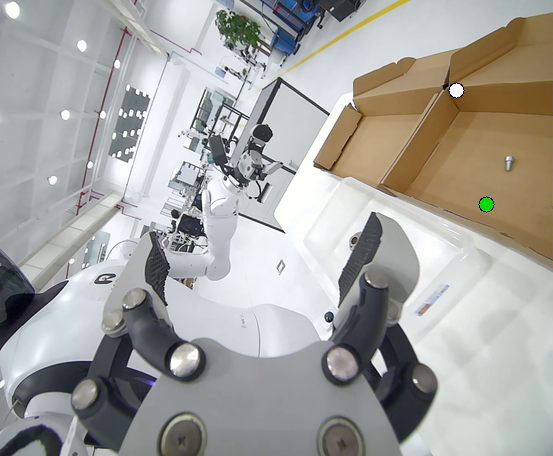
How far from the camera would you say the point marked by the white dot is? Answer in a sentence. The point marked by the white dot sits 34.2 cm from the camera.
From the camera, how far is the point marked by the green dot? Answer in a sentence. Along the camera's viewing axis, the point marked by the green dot is 29.6 cm out.
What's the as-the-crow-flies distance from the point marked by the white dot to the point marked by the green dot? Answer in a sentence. The point marked by the white dot and the point marked by the green dot are 22.0 cm apart.
